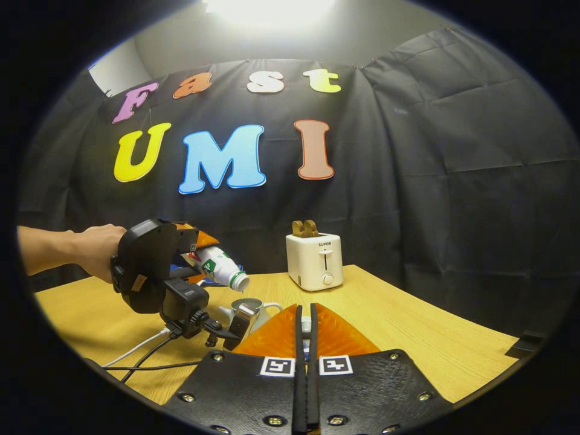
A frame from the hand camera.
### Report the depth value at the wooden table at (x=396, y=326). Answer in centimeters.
23.5 cm

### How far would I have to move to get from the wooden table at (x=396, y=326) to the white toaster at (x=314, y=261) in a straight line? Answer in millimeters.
280 mm

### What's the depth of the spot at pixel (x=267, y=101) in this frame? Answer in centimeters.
78.3 cm

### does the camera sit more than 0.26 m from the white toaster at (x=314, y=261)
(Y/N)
Y

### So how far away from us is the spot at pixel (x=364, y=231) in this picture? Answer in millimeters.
744 mm

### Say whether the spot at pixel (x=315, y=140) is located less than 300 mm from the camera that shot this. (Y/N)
N

